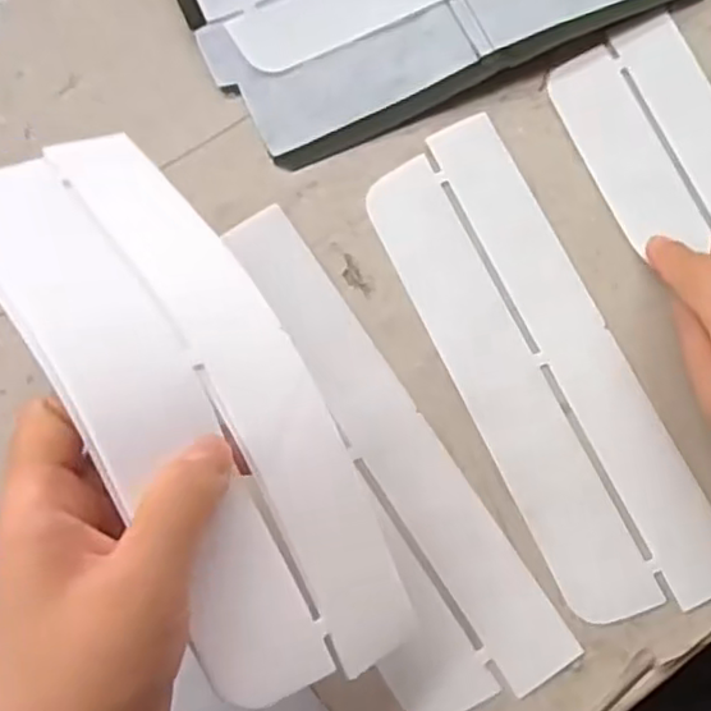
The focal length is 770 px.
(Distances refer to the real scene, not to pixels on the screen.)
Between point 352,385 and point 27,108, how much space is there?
8.09 inches

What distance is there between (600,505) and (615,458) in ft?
0.07

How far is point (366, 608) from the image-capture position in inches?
10.01

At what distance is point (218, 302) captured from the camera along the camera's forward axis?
0.27 m

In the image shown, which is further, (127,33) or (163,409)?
(127,33)

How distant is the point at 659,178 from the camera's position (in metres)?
0.33

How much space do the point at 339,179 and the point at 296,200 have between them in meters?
0.02

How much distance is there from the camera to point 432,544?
302 mm

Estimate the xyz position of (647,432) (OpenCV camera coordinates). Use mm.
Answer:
(121, 32, 302)

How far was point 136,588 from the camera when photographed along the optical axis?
0.682 feet

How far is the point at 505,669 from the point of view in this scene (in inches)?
11.15

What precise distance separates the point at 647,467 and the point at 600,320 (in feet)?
0.22

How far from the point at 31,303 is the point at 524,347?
0.595ft

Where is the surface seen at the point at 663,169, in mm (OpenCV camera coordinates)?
(139, -83, 336)

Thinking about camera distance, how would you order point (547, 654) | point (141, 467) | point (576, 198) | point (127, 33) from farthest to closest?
point (127, 33) > point (576, 198) > point (547, 654) > point (141, 467)

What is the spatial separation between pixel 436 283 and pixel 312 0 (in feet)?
0.50

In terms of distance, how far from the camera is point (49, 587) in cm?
21.0

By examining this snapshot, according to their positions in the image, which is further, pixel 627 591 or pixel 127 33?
pixel 127 33

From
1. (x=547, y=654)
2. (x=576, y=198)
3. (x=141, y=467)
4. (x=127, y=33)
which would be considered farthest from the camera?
(x=127, y=33)

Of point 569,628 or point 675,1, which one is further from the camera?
point 675,1

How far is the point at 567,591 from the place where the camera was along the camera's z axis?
287 mm

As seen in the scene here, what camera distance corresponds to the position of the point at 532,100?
35.7 centimetres

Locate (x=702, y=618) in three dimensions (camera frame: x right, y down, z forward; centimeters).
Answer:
(13.5, 10.2, 27.5)
